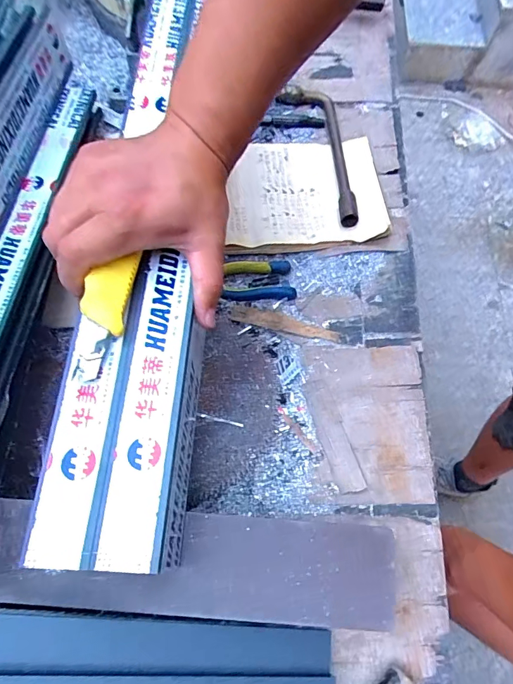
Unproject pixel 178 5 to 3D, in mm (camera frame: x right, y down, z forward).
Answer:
(-83, -361, 522)

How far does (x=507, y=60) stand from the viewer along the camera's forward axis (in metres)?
1.796

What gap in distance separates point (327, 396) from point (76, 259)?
29.0 centimetres

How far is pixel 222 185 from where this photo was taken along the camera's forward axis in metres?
0.349

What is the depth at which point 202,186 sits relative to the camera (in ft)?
1.106

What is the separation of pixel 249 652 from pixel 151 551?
5.37 inches

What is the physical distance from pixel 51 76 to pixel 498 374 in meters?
1.257

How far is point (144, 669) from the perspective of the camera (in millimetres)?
264

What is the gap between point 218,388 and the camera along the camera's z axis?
478 mm

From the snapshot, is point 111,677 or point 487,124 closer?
point 111,677

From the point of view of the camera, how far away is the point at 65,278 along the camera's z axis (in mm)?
324

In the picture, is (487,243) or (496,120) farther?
(496,120)

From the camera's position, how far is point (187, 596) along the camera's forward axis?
11.70 inches

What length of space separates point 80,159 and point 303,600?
376 mm

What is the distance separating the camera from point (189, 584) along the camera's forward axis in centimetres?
30.2

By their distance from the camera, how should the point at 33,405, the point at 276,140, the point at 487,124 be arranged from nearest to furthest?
the point at 33,405 → the point at 276,140 → the point at 487,124

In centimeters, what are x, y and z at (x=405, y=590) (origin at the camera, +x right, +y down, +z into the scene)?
(14.6, 24.5, 35.7)

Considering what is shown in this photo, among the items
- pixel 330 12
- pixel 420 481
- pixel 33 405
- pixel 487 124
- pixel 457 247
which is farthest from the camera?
pixel 487 124

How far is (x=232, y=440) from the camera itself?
1.461 feet

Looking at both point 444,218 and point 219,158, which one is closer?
point 219,158

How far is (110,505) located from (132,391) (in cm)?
8.3

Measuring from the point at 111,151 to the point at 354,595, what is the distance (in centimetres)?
38.9

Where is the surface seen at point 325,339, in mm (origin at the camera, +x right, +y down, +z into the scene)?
(86, 3, 504)
